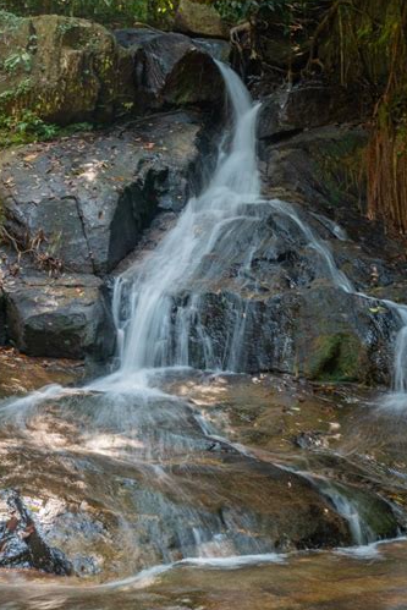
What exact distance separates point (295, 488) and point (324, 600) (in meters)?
2.01

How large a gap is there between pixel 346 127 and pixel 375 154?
105cm

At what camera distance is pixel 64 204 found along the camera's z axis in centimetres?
993

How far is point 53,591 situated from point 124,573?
0.57 m

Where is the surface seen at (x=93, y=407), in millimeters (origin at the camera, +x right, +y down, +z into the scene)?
(-1021, 950, 7345)

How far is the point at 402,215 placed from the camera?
37.1ft

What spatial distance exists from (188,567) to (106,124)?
26.5 feet

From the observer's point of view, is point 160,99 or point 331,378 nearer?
point 331,378

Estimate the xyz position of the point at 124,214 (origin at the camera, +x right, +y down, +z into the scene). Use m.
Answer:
(-1.03, -1.18, 10.19)

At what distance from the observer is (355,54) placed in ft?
41.0

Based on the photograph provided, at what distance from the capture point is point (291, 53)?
524 inches

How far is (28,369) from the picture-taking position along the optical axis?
8541 millimetres

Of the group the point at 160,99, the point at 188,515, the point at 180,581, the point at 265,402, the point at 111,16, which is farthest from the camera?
the point at 111,16

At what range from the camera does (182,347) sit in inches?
354

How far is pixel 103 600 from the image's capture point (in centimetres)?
399

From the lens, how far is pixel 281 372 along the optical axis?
8606mm

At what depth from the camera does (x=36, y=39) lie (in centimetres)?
1095

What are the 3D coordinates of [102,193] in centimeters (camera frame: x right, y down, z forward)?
(-131, -143, 1007)

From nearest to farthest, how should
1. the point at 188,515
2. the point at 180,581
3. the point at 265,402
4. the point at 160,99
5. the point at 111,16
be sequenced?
the point at 180,581
the point at 188,515
the point at 265,402
the point at 160,99
the point at 111,16

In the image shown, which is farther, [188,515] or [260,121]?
[260,121]

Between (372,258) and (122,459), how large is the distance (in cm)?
515

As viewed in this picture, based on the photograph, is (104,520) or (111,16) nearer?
(104,520)

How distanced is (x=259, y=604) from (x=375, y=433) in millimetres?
3688
